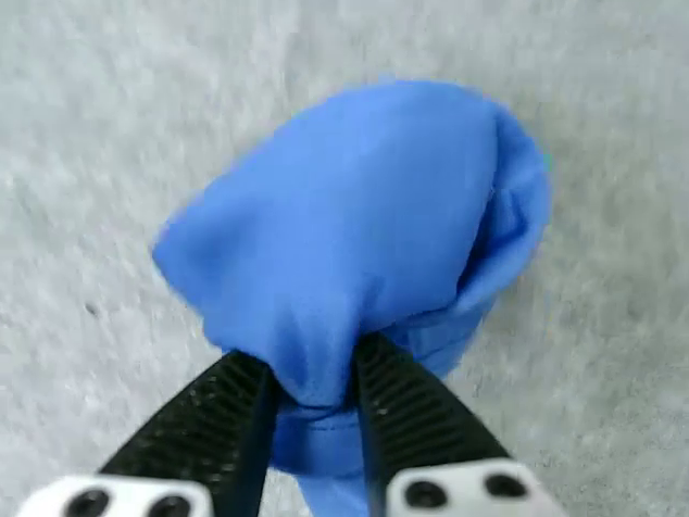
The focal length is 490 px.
Depth reading at point (45, 273)?
1: 439 mm 2: 659 mm 3: 292 mm
3
How far away does point (92, 389) sit from the point where this was shot?
1: 153 mm 2: 540 mm 3: 288 mm 4: 82 mm
3
Can you see whether point (190, 473) or point (434, 65) is farther from the camera?
1: point (190, 473) 2: point (434, 65)
2
Report the depth value at point (491, 82).
1: 284 mm 2: 578 mm 3: 405 mm
1
Estimate how far from the lens point (158, 75) is.
1: 289 mm 2: 444 mm
1
Length of the straight line joining point (495, 33) and point (92, 389)?
1: 311 mm 2: 64 mm 3: 141 mm 4: 683 mm
1
Report the point-to-point distance between point (434, 65) and point (45, 273).
1: 260 mm 2: 549 mm
1
